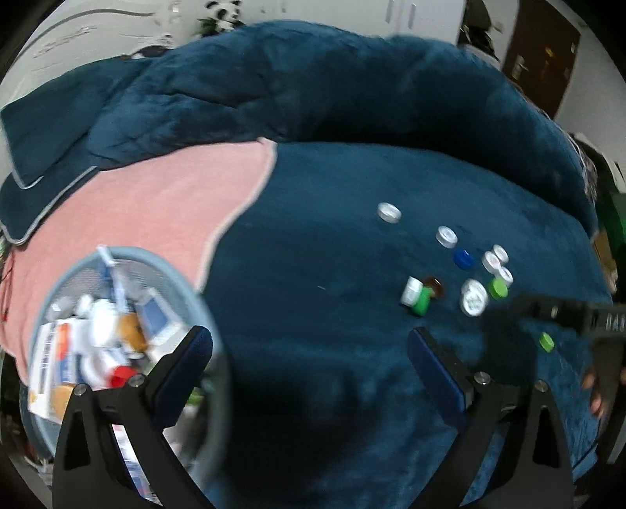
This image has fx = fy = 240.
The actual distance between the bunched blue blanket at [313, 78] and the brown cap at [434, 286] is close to 404mm.
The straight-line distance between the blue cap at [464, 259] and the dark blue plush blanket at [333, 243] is 175mm.
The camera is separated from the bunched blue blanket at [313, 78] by 354mm.
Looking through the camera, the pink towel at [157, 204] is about 315mm away.
